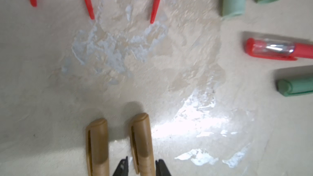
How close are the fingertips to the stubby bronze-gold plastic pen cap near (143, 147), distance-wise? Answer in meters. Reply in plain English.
The separation between the fingertips and the stubby bronze-gold plastic pen cap near (143, 147) measures 0.015m.
